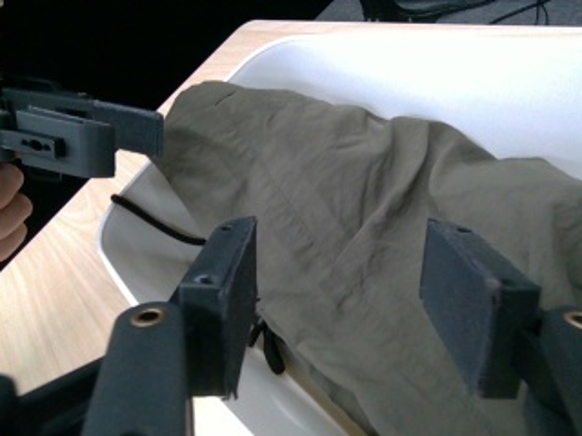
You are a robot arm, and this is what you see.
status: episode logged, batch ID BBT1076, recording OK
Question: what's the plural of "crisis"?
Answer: The plural of "crisis" is "crises".

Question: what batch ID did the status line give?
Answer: BBT1076

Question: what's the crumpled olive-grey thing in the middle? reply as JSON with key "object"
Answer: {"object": "cloth"}

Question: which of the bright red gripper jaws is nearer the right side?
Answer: Neither is red, the jaws are dark grey/black

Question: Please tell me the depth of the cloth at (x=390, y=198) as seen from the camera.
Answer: 221 millimeters

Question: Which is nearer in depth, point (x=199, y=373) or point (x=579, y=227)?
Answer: point (x=199, y=373)

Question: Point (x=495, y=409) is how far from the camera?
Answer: 140 millimeters

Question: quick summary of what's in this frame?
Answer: Dark gripper jaws reach over a white tub on a light wood surface, with a crumpled olive-grey cloth inside and another gripper at the left with a hand beside it.

